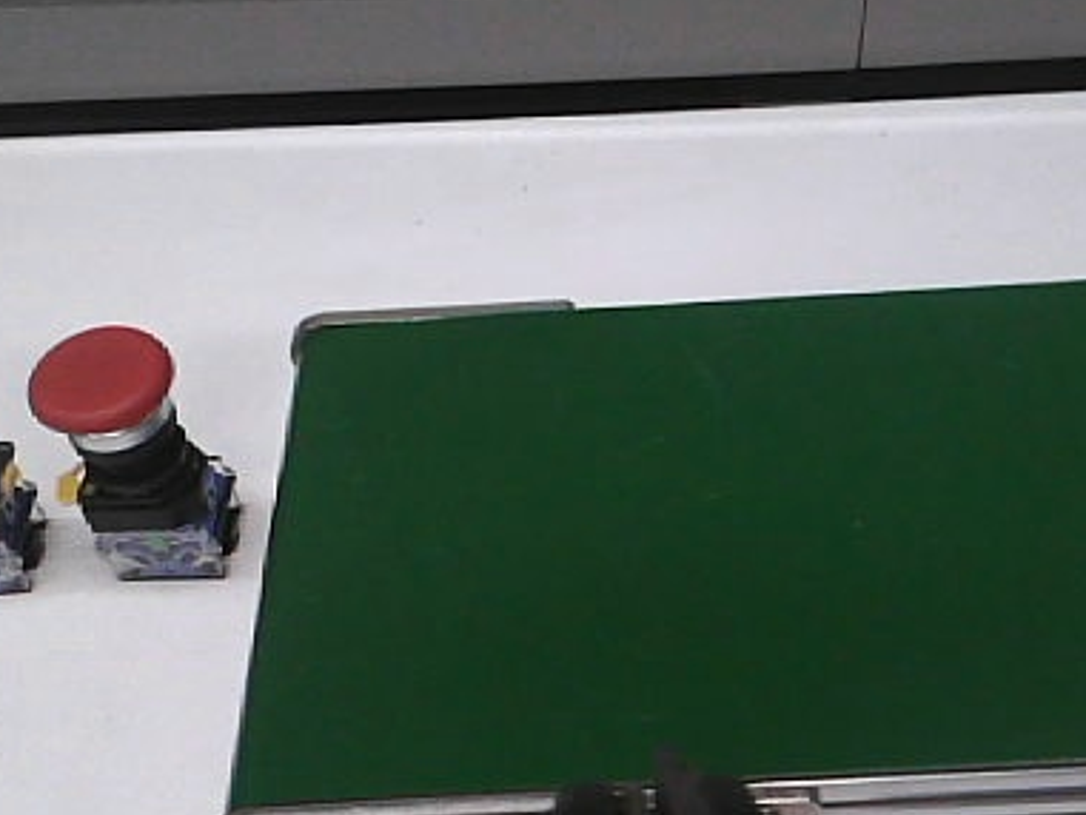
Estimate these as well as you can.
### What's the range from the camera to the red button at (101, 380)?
Roughly 14.8 inches.

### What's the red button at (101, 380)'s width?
Roughly 1.5 inches.

